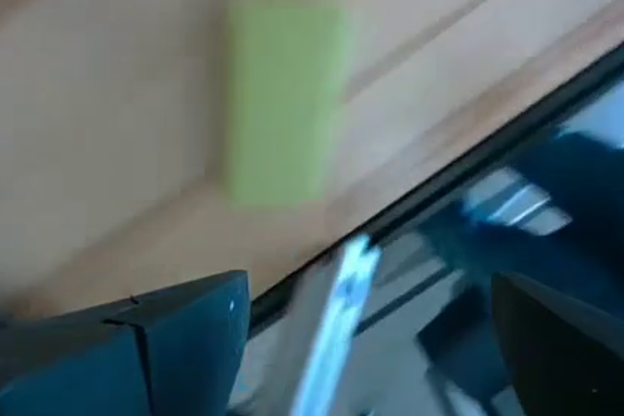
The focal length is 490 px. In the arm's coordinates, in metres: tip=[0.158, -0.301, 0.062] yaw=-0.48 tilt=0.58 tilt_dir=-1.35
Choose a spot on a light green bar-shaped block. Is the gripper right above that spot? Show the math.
Light green bar-shaped block: pixel (288, 29)
Going straight down, the gripper lands at: (274, 128)
Gap right in the picture ~ 0.008 m
Gap up in the picture ~ 0.031 m
Picture right, in the arm's axes = (cos(yaw), sin(yaw)) = (cos(-0.48), sin(-0.48)) = (0.887, -0.462)
Picture up, in the arm's axes = (-sin(yaw), cos(yaw)) = (0.462, 0.887)
Move = gap right * picture right + gap up * picture up = 0.008 * (0.887, -0.462) + 0.031 * (0.462, 0.887) = (0.021, 0.024) m
Goal = tip + move = (0.158, -0.301) + (0.021, 0.024) = (0.179, -0.277) m
Distance to move = sqrt(0.021**2 + 0.024**2) = 0.032 m
Lined up (within 0.02 m)? 0.032 >= 0.02, so no
